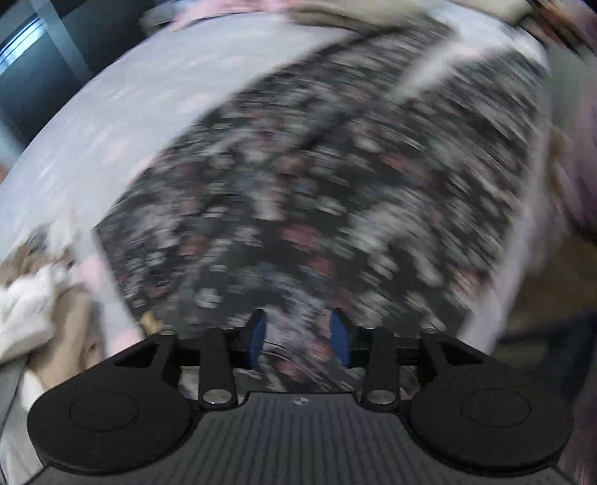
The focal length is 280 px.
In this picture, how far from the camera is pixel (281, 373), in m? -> 0.184 m
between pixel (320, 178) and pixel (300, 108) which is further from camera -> pixel (300, 108)
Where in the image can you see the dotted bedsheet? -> (123, 100)
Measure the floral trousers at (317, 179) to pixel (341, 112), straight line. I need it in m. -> 0.109 m
